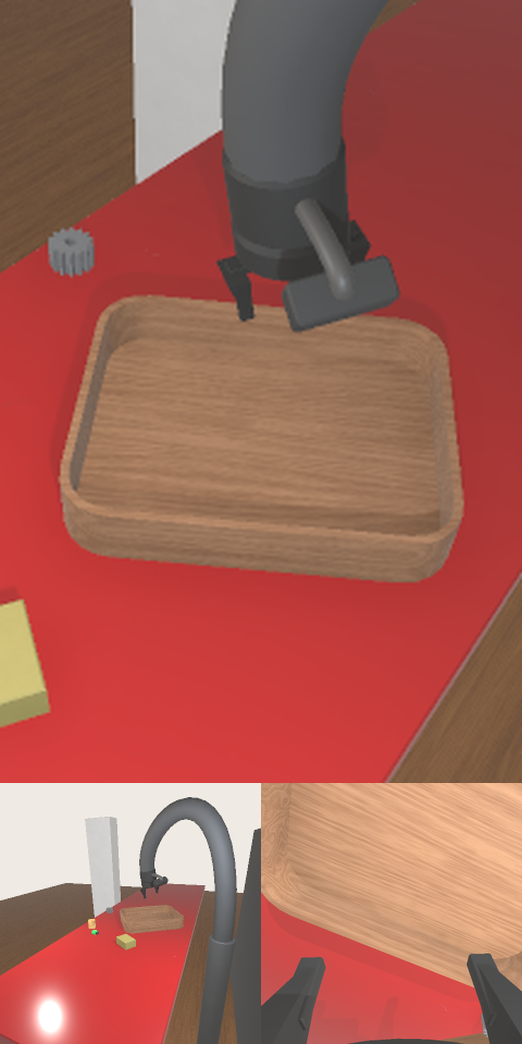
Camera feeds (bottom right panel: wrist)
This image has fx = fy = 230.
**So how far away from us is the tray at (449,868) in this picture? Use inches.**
about 7.8 in

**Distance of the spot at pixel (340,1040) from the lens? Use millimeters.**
about 450 mm

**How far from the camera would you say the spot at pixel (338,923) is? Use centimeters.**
about 21.3 cm

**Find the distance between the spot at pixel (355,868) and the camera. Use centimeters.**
about 21.6 cm

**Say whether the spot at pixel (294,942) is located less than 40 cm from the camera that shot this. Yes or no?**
yes

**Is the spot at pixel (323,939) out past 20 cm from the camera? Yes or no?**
yes

